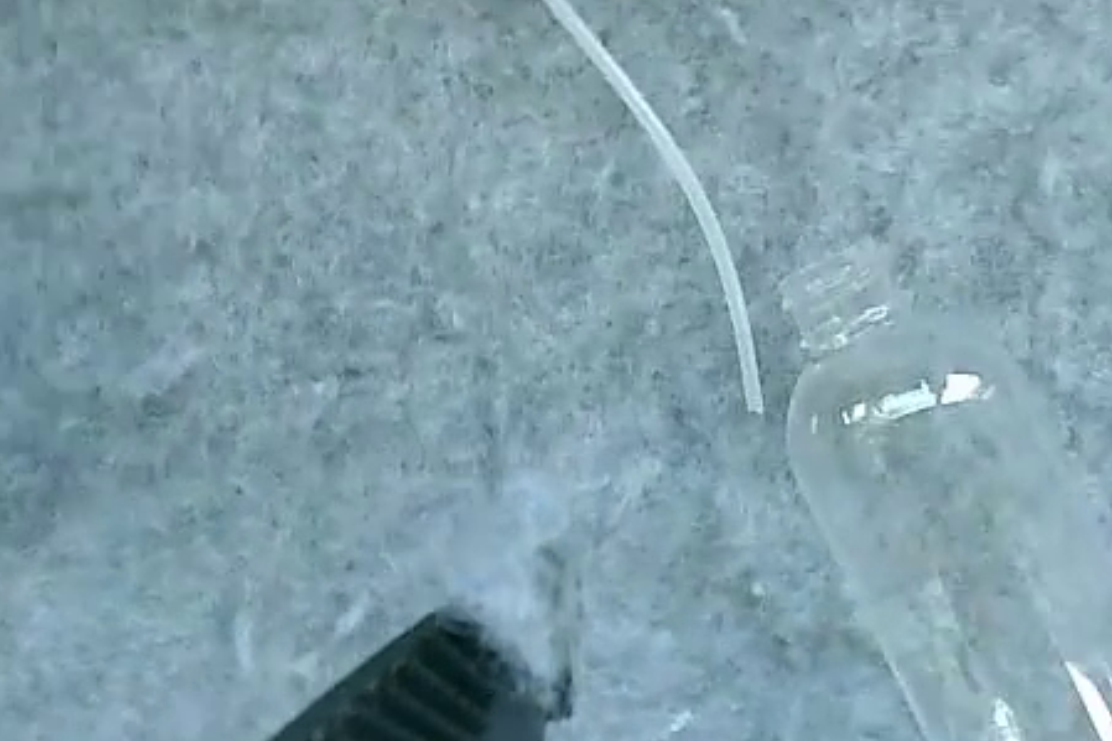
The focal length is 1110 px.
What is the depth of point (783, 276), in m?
0.206
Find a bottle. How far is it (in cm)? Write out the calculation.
Position in the image: (934, 474)
Edges: (855, 612), (1080, 503)
Size in the image = √((1080 − 855)² + (612 − 503)²) = 250 px
True size ≈ 4.9 cm
Depth = focal length × true size / size in the image = 1110 × 4.9 / 250 = 21.8 cm
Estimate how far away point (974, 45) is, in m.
0.209
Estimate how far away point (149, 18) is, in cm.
19.1
